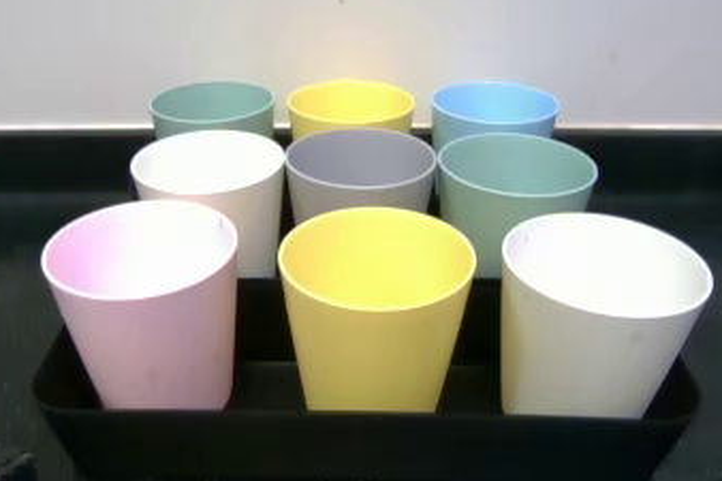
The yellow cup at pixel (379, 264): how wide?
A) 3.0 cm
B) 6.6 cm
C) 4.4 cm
B)
